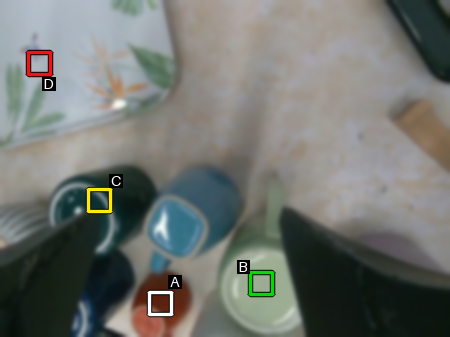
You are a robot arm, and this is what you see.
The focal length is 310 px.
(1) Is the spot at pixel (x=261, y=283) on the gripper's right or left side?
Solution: right
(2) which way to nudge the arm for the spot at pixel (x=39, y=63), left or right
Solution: left
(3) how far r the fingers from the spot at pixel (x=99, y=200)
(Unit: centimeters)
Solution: 15
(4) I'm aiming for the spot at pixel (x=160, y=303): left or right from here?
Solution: left
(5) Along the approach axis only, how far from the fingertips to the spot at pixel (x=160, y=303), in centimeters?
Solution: 2
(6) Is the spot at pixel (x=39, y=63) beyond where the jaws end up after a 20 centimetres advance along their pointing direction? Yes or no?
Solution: yes
